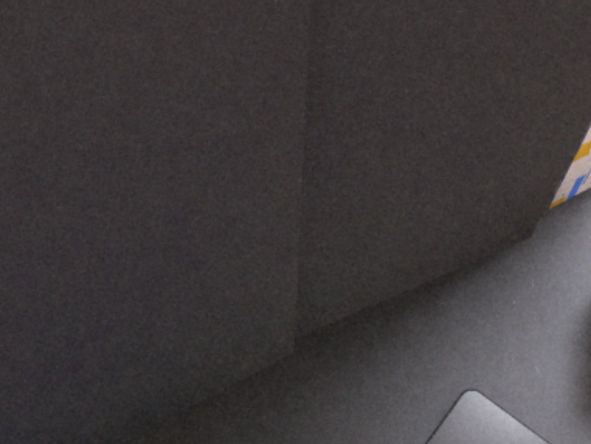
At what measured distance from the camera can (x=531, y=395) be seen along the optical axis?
635 millimetres

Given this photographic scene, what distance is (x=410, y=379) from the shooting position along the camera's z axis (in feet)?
2.10

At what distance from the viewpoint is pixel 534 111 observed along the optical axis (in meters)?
0.51

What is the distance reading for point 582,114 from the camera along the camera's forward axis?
1.762 ft

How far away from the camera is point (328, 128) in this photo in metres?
0.43

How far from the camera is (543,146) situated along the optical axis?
1.817 ft

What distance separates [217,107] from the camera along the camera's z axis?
0.36 meters

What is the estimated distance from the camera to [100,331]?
469 mm

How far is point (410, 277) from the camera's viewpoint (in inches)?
25.51
